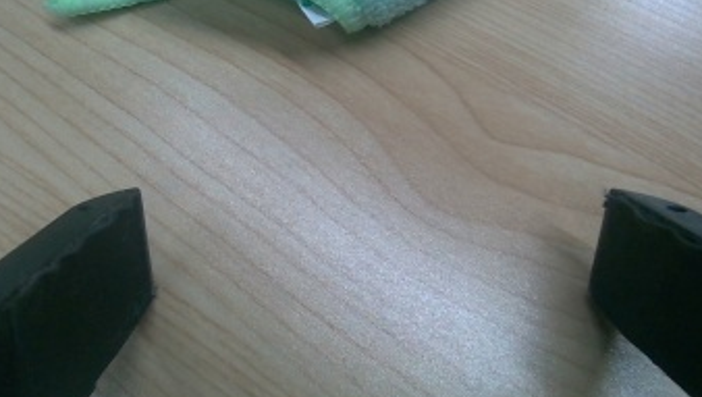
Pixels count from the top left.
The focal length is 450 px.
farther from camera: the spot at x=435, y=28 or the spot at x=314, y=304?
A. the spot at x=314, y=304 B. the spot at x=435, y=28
B
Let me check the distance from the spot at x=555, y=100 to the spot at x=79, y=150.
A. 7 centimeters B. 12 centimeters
B
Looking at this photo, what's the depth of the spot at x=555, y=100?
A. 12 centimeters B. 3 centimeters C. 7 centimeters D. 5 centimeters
A
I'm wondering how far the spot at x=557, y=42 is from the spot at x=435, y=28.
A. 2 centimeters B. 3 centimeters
B
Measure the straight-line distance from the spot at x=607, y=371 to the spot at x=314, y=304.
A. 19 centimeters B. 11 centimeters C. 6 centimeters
C
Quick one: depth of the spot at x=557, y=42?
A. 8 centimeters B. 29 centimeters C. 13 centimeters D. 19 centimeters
C
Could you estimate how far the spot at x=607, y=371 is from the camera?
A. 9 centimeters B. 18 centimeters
A
